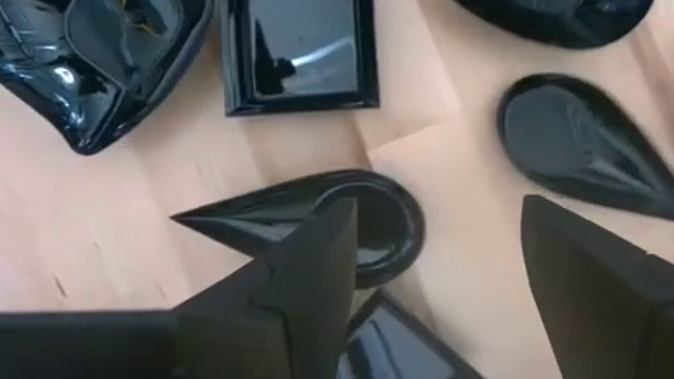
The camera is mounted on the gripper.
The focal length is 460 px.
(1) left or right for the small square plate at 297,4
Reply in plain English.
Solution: In this image, the small square plate at 297,4 sits on the gripper's left.
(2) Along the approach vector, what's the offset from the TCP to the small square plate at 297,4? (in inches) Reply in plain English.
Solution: Depth-wise, along the approach, the small square plate at 297,4 lies in front of the fingers by 4.0 in.
